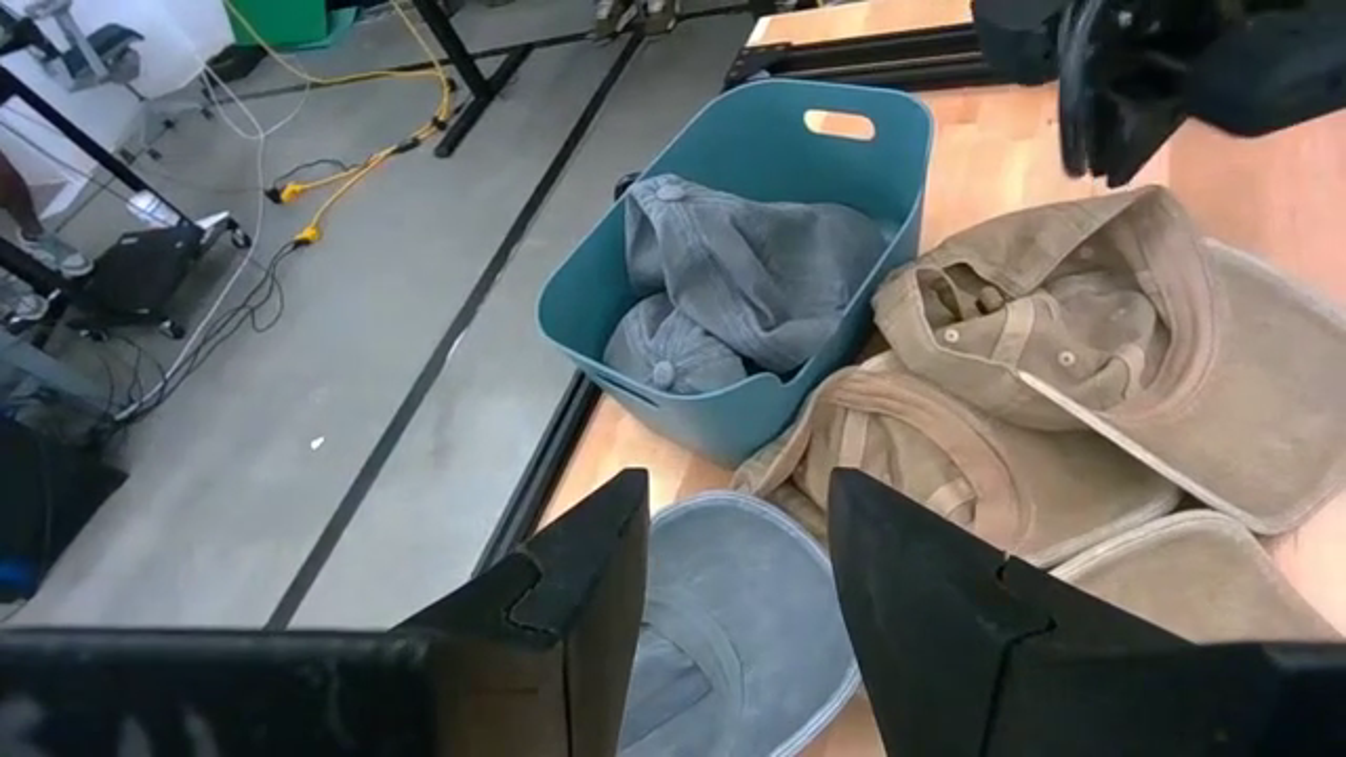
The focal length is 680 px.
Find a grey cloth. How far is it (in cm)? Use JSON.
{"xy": [760, 263], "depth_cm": 42.4}
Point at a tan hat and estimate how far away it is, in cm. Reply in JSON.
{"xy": [1180, 350], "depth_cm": 38.7}
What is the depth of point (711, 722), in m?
0.340
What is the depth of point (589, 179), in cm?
243.4
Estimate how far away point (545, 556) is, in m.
0.074
